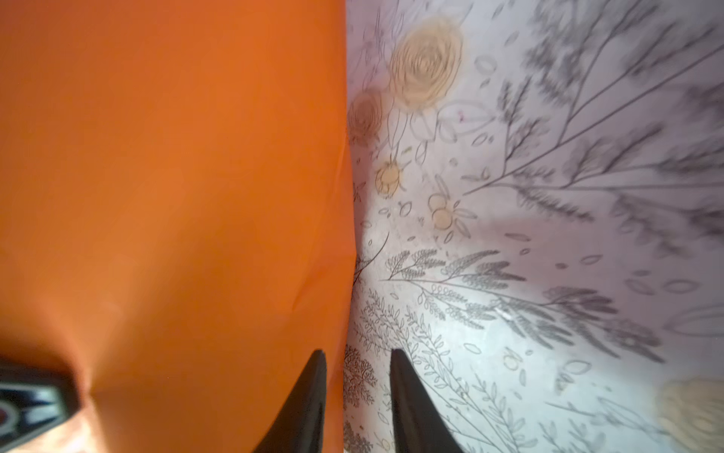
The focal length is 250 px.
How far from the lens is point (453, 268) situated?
0.13 meters

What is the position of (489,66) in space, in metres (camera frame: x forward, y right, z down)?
(0.109, 0.056, -0.062)

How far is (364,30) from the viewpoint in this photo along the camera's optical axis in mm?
149

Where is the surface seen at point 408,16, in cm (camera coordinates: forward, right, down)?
(13.1, 2.6, -9.9)

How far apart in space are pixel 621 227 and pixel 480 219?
46 millimetres

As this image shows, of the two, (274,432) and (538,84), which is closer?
(274,432)

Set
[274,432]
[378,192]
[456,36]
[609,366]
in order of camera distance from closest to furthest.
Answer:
1. [274,432]
2. [609,366]
3. [456,36]
4. [378,192]

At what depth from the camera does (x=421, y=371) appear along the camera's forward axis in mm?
149

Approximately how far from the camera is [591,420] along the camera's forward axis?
0.10 m

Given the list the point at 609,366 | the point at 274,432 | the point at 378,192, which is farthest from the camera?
the point at 378,192

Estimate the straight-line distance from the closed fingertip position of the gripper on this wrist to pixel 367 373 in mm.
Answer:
96

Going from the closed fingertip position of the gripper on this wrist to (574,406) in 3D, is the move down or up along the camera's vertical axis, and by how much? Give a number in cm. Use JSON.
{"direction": "down", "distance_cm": 1.8}

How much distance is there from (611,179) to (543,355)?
0.07 meters

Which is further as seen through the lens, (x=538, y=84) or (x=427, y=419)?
(x=538, y=84)

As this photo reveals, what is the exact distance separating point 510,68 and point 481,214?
5.7cm

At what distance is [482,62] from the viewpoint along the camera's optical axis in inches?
4.35

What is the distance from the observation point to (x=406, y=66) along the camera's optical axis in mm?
134

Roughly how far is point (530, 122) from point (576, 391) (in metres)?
0.10

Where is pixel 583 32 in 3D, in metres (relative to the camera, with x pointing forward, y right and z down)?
(0.089, 0.079, -0.062)

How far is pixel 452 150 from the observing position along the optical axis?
12.3cm

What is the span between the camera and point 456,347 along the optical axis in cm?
13.2

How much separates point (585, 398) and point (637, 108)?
0.329 feet

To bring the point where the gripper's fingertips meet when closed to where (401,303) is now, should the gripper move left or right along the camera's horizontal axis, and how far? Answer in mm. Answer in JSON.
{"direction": "right", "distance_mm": 25}

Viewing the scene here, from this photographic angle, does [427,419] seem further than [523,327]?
No

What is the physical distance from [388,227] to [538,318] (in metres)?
0.08

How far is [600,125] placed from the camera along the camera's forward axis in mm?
88

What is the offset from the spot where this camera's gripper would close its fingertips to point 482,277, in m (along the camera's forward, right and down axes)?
(0.025, 0.058, -0.026)
